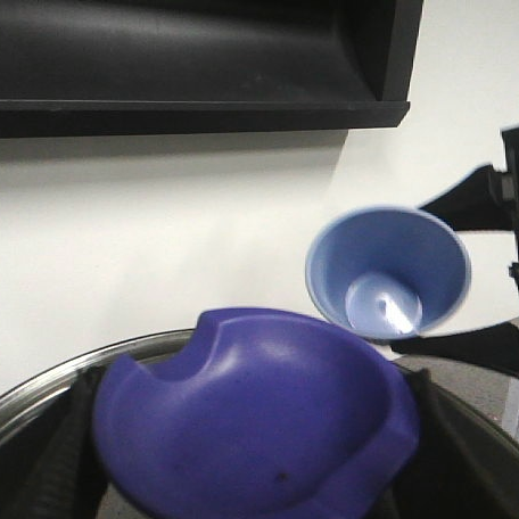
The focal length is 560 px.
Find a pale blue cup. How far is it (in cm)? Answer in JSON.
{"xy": [388, 274], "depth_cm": 34.8}
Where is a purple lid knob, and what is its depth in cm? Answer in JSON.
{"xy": [250, 426], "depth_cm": 10.1}
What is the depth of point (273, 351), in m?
0.114
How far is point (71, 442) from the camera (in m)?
0.082
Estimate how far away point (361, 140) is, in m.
0.577
